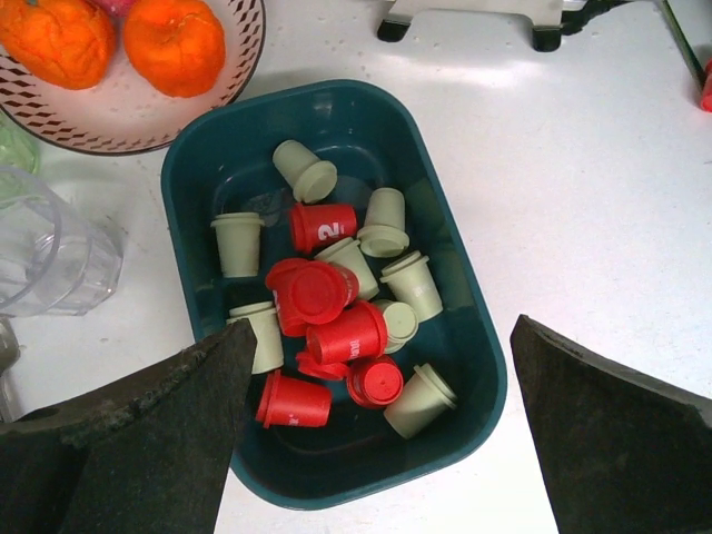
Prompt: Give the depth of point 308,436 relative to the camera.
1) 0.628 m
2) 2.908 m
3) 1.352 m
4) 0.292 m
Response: 4

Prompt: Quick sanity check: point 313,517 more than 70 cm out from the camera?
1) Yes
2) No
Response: 2

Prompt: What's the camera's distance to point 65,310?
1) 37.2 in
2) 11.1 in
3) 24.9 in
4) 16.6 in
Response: 2

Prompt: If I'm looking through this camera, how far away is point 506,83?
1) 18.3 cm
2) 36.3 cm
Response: 2

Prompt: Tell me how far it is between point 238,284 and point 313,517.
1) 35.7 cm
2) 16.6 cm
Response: 2

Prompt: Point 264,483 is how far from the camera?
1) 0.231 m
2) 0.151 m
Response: 1

